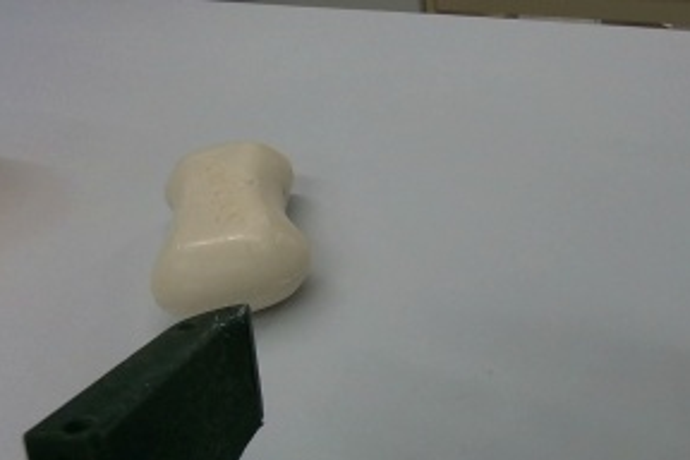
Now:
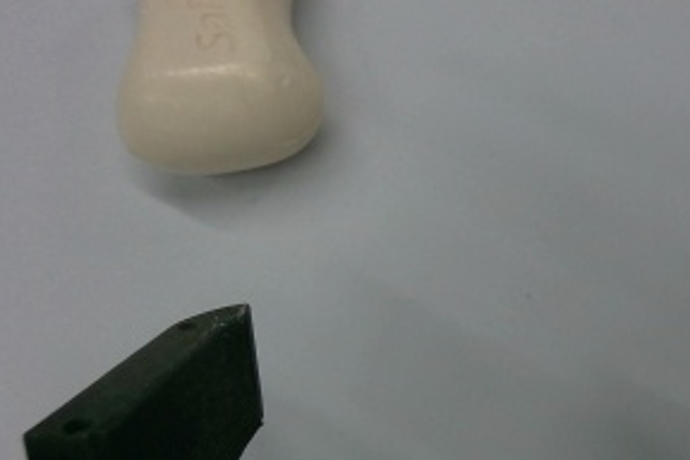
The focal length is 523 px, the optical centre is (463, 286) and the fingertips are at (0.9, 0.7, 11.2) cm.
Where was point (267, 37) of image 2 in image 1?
[267, 213]
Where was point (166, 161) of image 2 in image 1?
[187, 306]
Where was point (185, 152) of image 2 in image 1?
[202, 298]
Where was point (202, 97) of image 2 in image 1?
[217, 255]
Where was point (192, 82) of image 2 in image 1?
[211, 247]
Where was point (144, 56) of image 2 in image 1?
[177, 237]
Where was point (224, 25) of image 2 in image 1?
[236, 209]
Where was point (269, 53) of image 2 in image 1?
[268, 223]
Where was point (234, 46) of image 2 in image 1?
[243, 222]
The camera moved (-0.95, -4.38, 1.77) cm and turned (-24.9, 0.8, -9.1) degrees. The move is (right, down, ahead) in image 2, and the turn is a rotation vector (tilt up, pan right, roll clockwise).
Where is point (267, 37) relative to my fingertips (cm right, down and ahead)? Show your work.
In image 1: (267, 213)
Lens distortion: small
Without the rotation = (267, 213) rotated by (24.9, -0.8, 9.1) degrees = (257, -93)
Disparity in y = -93 - 37 = -130 px
Pixels from centre = -93 - 286 = -379 px
Depth = (focal length * move down - pixels from centre * move ahead) / disparity = (523 * (-4.38) - (-379) * 1.77) / (-130) = (-2290.74 - (-670.83)) / (-130) = -1619.91 / (-130) = 12.5 cm
Right of the camera = (x - centre x) * depth / focal length = (267 - 463) * 12.5 / 523 = -4.7 cm
Down from the camera = (y - centre y) * depth / focal length = (37 - 286) * 12.5 / 523 = -6.0 cm
From the fingertips = (right, down, depth) - fingertips = (-4.7, -6.0, 12.5) - (0.9, 0.7, 11.2) = (-5.6, -6.7, 1.3) cm
Between the fingers? no
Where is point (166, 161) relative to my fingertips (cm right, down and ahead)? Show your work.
In image 1: (187, 306)
Lens distortion: small
Without the rotation = (187, 306) rotated by (24.9, -0.8, 9.1) degrees = (168, 15)
Disparity in y = 15 - 161 = -146 px
Pixels from centre = 15 - 286 = -271 px
Depth = (focal length * move down - pixels from centre * move ahead) / disparity = (523 * (-4.38) - (-271) * 1.77) / (-146) = (-2290.74 - (-479.67)) / (-146) = -1811.07 / (-146) = 12.4 cm
Right of the camera = (x - centre x) * depth / focal length = (166 - 463) * 12.4 / 523 = -7.0 cm
Down from the camera = (y - centre y) * depth / focal length = (161 - 286) * 12.4 / 523 = -3.0 cm
From the fingertips = (right, down, depth) - fingertips = (-7.0, -3.0, 12.4) - (0.9, 0.7, 11.2) = (-7.9, -3.7, 1.2) cm
Between the fingers? no
